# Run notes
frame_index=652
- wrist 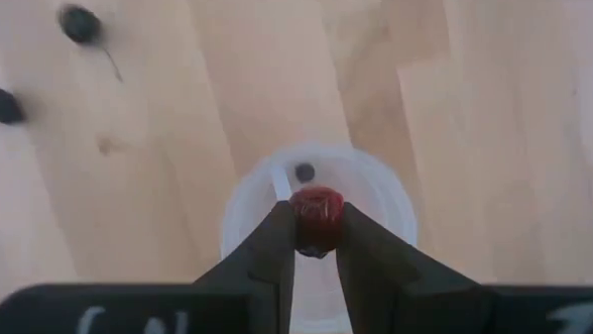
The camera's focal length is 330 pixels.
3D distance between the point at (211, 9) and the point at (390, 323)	24.0 cm
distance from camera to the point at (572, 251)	28.3 cm
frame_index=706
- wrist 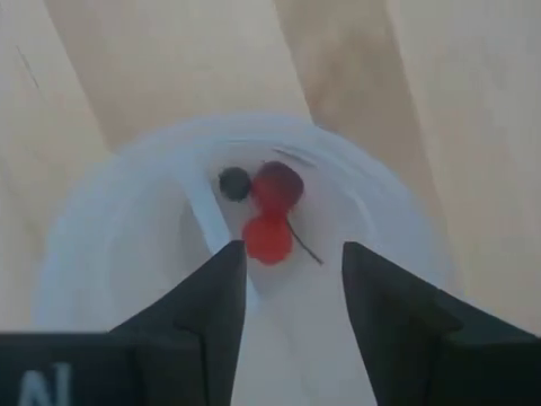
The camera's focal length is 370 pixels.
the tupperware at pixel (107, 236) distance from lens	17.4 cm
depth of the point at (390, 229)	18.3 cm
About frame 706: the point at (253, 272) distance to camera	18.2 cm
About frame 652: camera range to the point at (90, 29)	22.2 cm
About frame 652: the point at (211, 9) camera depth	23.6 cm
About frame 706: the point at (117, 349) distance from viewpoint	3.5 cm
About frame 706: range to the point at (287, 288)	18.4 cm
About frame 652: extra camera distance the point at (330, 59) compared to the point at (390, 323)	18.6 cm
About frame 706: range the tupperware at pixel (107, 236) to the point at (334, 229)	11.0 cm
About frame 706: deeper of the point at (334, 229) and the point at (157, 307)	the point at (334, 229)
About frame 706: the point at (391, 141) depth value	17.5 cm
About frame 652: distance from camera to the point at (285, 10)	24.1 cm
